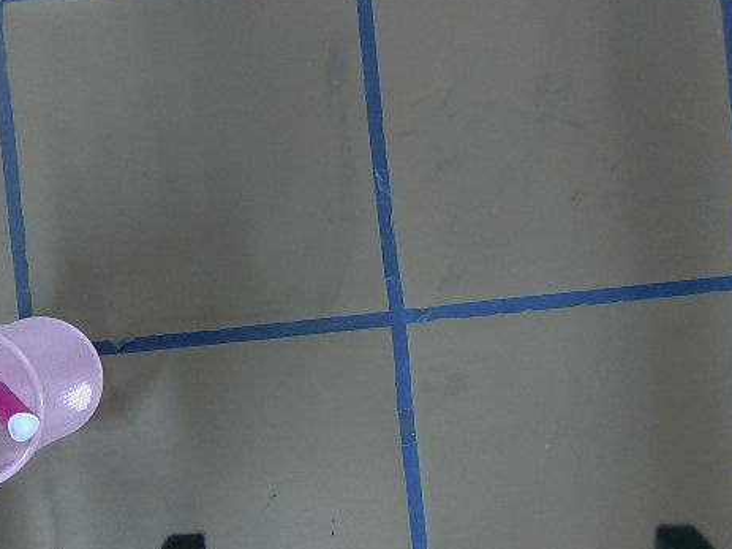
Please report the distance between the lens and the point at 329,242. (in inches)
It's about 19.1 inches away.
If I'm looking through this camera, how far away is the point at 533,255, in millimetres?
I'd estimate 483 millimetres.
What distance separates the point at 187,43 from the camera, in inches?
Roughly 19.1 inches.
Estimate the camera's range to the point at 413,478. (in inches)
I'd say 19.2 inches.
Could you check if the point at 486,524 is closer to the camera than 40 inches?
Yes
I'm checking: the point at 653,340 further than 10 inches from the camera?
Yes
